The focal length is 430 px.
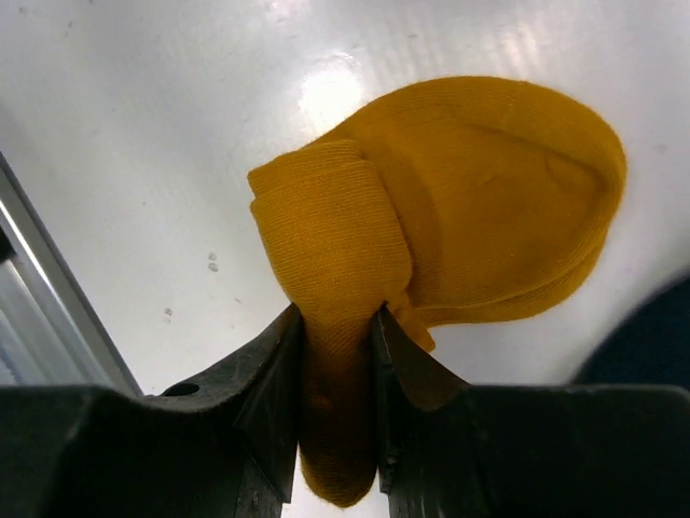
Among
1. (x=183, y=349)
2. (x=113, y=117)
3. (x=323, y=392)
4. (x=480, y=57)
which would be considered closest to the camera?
(x=323, y=392)

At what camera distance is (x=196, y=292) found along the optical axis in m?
0.20

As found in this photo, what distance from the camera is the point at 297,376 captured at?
0.12m

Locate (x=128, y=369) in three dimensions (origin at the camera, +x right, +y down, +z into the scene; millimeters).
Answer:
(-124, 62, 232)

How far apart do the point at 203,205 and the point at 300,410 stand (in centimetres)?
10.7

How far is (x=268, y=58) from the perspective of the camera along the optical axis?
160mm

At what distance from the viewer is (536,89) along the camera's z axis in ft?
0.44

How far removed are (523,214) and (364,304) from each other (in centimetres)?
6.5

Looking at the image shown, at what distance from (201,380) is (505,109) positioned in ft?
0.39

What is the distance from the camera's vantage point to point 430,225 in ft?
0.50

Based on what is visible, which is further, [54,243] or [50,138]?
[54,243]

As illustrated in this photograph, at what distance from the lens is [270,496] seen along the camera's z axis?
85 millimetres

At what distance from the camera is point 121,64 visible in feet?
0.58

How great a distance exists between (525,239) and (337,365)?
7.8cm

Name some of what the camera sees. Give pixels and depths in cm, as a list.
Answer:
- table (129,130): 18.4 cm
- mustard sock (507,206): 14.7 cm

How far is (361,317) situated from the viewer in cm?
12.6

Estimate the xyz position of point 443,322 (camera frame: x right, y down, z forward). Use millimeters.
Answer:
(35, 26, 167)

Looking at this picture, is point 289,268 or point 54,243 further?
point 54,243
